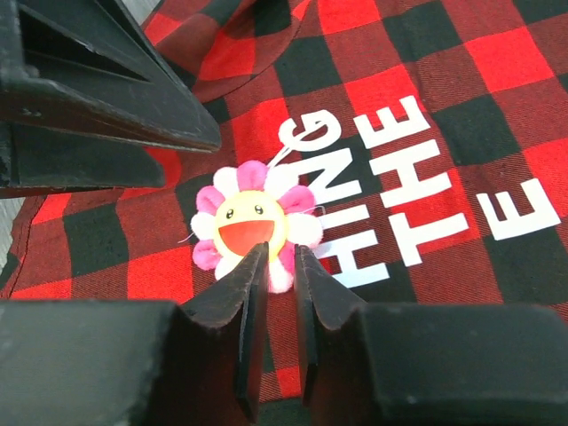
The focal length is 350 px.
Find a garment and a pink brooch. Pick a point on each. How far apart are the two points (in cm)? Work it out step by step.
Garment: at (470, 74), depth ≈ 19.8 cm
Pink brooch: at (255, 203), depth ≈ 17.7 cm
Offset across the image ≈ 14.3 cm
Depth offset = 19.8 - 17.7 = 2.1 cm
Straight-line distance = √(offset across the image² + depth offset²) = √(14.3² + 2.1²) = 14.5 cm
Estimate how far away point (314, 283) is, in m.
0.098
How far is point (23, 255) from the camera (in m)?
0.212
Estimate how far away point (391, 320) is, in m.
0.033
